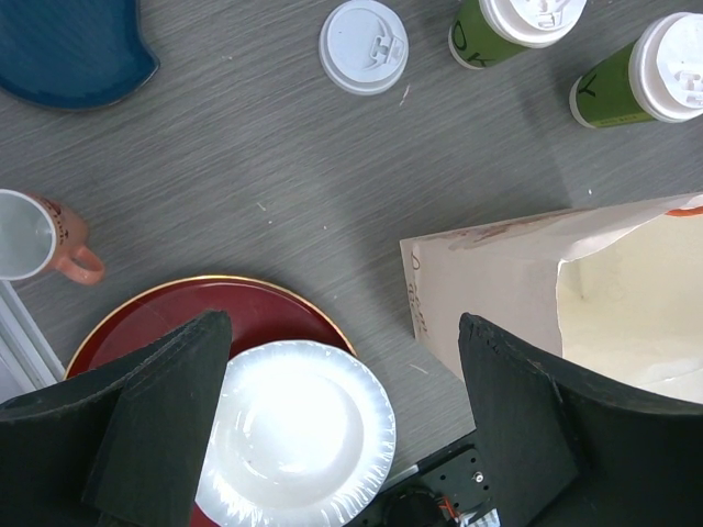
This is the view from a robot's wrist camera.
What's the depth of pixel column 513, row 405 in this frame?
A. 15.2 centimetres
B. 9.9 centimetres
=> B
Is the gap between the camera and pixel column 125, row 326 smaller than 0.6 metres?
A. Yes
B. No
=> A
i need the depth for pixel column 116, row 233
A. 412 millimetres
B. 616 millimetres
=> A
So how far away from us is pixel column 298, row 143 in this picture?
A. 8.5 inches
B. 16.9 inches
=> B
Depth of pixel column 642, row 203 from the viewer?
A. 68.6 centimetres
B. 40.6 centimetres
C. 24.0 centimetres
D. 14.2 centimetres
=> C
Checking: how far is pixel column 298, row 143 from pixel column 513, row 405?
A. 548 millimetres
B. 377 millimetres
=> B
